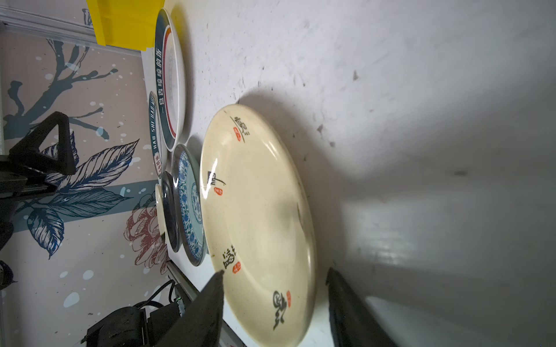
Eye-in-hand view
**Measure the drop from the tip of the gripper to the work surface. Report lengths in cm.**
about 2.4 centimeters

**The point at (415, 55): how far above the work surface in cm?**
about 0.0 centimeters

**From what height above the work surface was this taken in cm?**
about 7.4 centimeters

